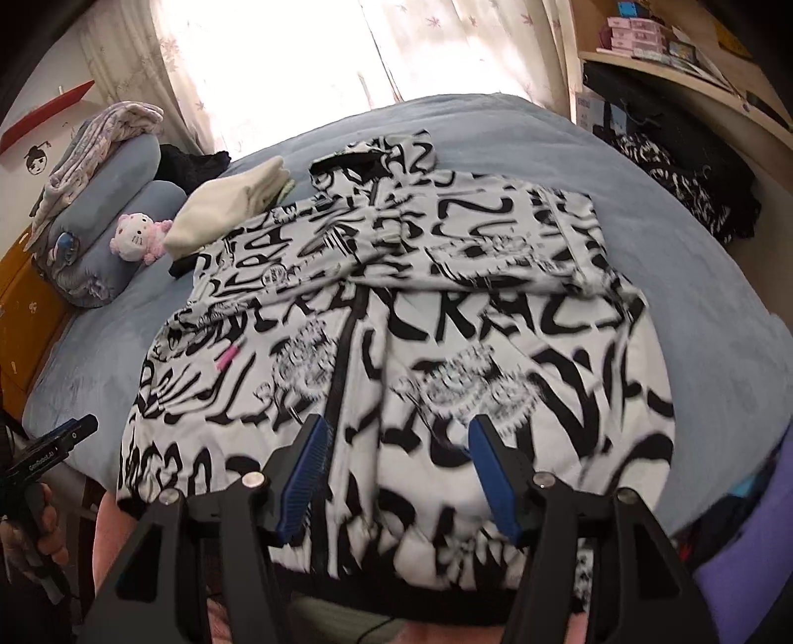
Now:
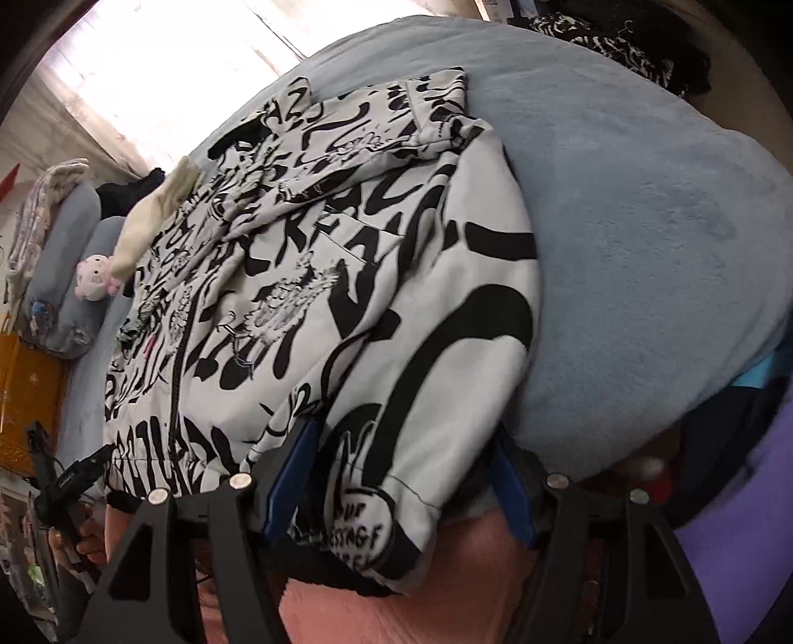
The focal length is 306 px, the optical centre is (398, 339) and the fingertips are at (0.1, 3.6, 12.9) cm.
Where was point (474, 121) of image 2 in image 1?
[632, 286]
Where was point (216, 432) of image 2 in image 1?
[448, 513]
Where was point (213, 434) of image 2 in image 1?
[444, 514]
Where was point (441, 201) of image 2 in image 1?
[618, 356]
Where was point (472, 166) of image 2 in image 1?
[646, 341]
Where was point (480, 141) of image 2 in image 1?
[646, 317]
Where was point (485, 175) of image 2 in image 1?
[650, 350]
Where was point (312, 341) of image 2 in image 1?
[552, 448]
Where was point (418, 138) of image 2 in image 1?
[585, 279]
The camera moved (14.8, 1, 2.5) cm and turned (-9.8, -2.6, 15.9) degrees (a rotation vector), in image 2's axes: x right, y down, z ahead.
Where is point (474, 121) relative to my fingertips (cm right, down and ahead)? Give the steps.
Match in image 1: (632, 286)
Lens distortion: too large to triangulate
Depth ~ 16.7 cm
Right of the camera ~ 5.3 cm
Down from the camera ~ -15.2 cm
Offset = (right, down, depth) - fingertips = (5.3, -15.2, 16.7) - (0.1, 3.6, 12.9) = (5.2, -18.8, 3.8) cm
If I closed now, would that point be between the fingertips? no
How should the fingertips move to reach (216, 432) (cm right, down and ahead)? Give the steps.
Match in image 1: (448, 513)
Lens distortion: too large to triangulate
Depth ~ 13.7 cm
Right of the camera ~ -9.7 cm
Down from the camera ~ 4.9 cm
Offset = (right, down, depth) - fingertips = (-9.7, 4.9, 13.7) - (0.1, 3.6, 12.9) = (-9.8, 1.3, 0.8) cm
If I closed now, would that point be between the fingertips? no
